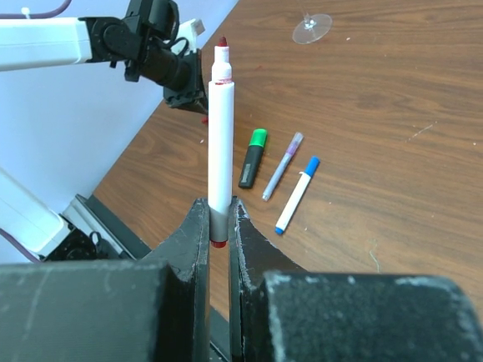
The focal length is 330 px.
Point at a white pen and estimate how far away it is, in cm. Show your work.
Location: (311, 168)
Edge pixels: (276, 233), (315, 156)
Span in pixels = sqrt((315 - 276)^2 + (233 - 156)^2) = 86 px
Physical span: about 12.3 cm
Depth = focal length * physical span / span in pixels = 330 * 12.3 / 86 = 47.2 cm
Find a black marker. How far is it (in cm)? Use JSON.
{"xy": [254, 155], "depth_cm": 52.9}
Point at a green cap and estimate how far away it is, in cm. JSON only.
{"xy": [259, 134], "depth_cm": 54.4}
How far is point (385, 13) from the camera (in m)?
0.558
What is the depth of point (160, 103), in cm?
80.8
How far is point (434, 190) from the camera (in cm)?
37.1
